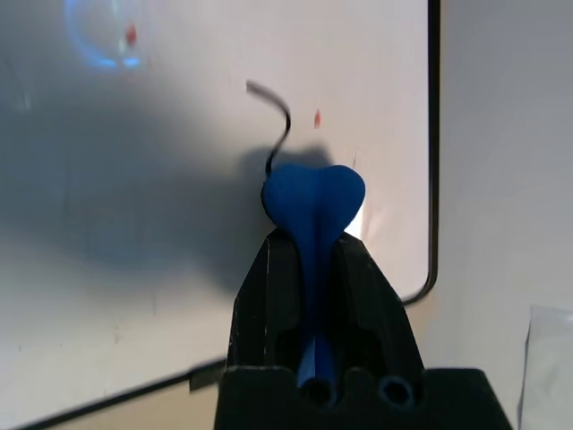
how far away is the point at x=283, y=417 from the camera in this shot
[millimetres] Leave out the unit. 57
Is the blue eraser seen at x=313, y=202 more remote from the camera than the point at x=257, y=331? Yes.
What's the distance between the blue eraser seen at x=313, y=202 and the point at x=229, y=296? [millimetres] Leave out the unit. 59
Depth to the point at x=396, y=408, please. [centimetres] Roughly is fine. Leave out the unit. 6
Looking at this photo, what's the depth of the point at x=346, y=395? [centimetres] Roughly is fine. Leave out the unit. 6
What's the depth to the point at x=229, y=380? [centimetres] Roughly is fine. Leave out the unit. 6
